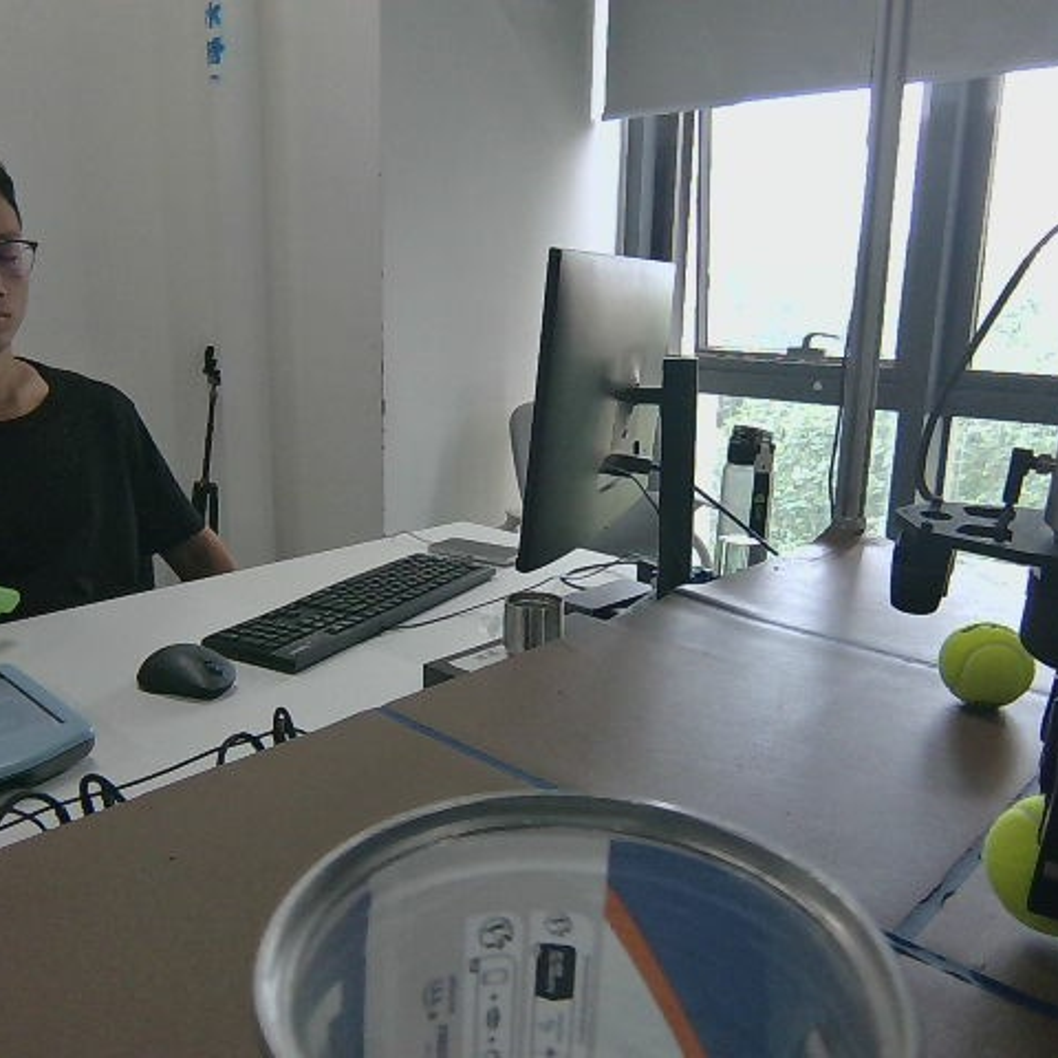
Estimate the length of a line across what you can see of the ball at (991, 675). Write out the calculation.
Physical size ≈ 6.4 cm
Opposite edges: (961, 629), (1010, 702)
Size in pixels = √((1010 − 961)² + (702 − 629)²) = 88 px
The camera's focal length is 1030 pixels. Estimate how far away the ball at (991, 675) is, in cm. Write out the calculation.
Depth = focal length × physical size ÷ size in pixels = 1030 × 6.4 ÷ 88 = 74.9 cm
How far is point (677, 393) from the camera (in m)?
1.170
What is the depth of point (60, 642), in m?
1.188
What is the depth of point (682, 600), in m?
1.057
